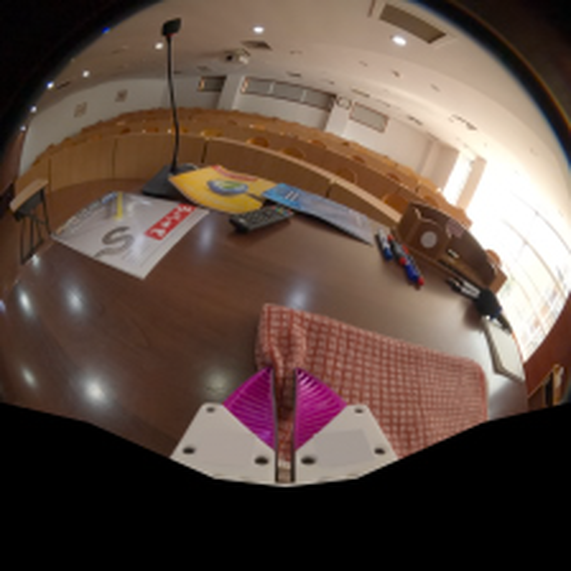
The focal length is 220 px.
Which of point <307, 217> and point <465, 192> is the camera farther from?
The more distant is point <465, 192>.

Length of the straight line joining point <444, 243> and point <317, 110> (meters)?
6.80 m or so.

Give me the depth of point <444, 243>. In meters, please.
Close to 0.49 m.

Which is nearer to the camera, would you say: point <424, 187> or point <317, 110>?
Should be point <424, 187>.

Tell me the distance from the viewpoint to point <281, 151>. In meters, please.
That's 2.59 m.

Distance of point <373, 105> from the lens (meters)?
Approximately 4.28 m.

What distance is there between point <307, 217> and point <465, 192> (meters)?
6.12 m

